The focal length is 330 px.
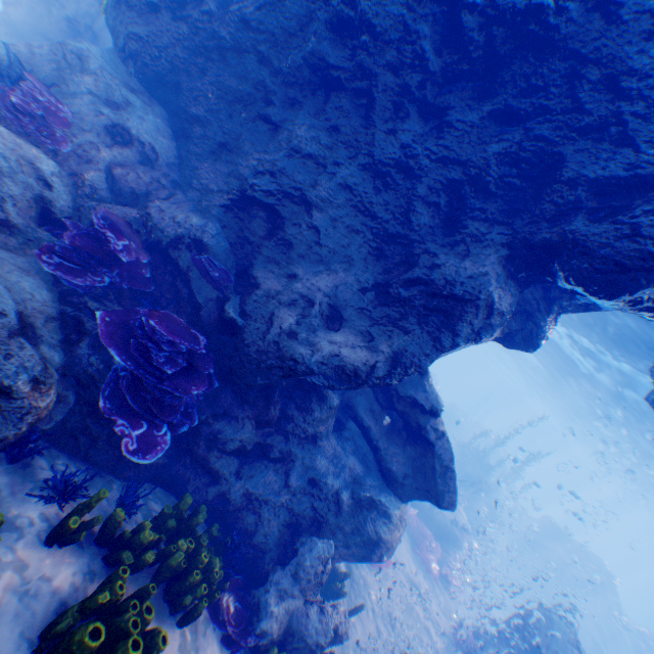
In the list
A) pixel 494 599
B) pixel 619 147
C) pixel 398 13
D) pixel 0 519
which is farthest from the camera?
pixel 494 599

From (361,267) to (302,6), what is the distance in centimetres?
480

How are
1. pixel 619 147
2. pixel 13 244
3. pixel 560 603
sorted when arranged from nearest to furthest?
pixel 13 244
pixel 619 147
pixel 560 603

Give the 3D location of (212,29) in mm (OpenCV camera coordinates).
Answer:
(-2365, -6127, 6727)

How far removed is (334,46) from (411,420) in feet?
24.5

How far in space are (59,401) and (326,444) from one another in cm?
468

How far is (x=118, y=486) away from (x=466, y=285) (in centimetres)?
641

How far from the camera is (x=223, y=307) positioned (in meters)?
6.13

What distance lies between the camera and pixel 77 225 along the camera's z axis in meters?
5.29

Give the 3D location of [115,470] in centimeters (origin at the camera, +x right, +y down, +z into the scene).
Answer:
(-338, 230, 523)

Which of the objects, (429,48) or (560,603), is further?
(560,603)

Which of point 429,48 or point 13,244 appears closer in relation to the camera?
point 13,244

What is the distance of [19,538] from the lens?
3359mm

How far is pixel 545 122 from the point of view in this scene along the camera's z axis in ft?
17.7

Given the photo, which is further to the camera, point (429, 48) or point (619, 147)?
point (429, 48)

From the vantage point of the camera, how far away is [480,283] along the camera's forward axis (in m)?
5.47

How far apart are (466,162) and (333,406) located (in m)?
5.32

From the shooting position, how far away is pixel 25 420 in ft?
11.8

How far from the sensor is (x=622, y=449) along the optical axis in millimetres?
30906

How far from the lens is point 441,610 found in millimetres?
12891

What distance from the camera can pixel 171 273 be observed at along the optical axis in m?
6.50

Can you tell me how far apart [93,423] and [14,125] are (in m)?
5.29

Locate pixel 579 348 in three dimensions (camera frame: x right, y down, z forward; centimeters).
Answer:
(1636, 142, 2116)
